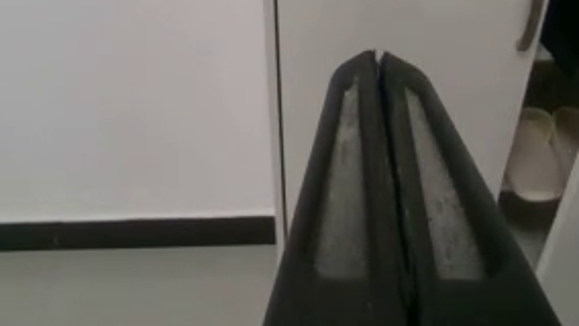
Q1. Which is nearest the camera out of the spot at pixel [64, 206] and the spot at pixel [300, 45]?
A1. the spot at pixel [300, 45]

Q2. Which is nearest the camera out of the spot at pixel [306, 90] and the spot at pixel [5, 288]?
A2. the spot at pixel [306, 90]

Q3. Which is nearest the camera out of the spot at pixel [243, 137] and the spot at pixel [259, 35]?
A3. the spot at pixel [259, 35]

